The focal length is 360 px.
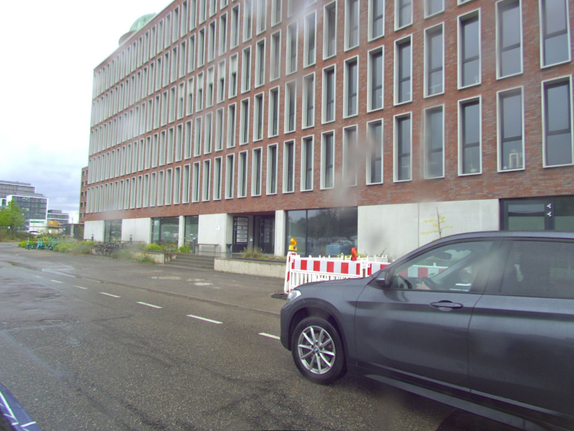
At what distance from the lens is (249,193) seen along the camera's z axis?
2246 centimetres

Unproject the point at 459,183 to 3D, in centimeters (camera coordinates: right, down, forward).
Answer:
(668, -119, 1399)

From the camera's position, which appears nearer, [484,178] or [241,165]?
[484,178]

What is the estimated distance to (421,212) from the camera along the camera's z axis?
14954mm

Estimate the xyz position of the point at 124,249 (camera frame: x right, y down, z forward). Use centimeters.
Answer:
(-1077, 216, 2355)

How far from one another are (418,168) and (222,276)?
9.24m

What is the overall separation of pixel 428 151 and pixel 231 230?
13.8 m

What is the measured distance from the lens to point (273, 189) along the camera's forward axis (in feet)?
71.2

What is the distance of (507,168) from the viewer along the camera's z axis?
12.8 metres

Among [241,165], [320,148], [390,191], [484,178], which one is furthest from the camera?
[241,165]

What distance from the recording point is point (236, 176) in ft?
76.7

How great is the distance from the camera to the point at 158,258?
2095 cm

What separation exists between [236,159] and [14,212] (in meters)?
47.9

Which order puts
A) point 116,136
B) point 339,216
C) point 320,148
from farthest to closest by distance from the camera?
point 116,136 → point 339,216 → point 320,148

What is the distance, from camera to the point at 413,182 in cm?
1524

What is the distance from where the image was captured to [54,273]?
568 inches

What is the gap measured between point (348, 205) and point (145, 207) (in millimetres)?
21450

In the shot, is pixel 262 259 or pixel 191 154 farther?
pixel 191 154

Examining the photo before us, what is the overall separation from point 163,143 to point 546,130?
27.2 m

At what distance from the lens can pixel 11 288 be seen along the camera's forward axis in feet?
28.9

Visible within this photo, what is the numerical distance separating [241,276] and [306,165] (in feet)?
25.2

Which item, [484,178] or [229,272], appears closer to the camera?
[484,178]

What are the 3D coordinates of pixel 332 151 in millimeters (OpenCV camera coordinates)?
(2812, -3818, 22086)
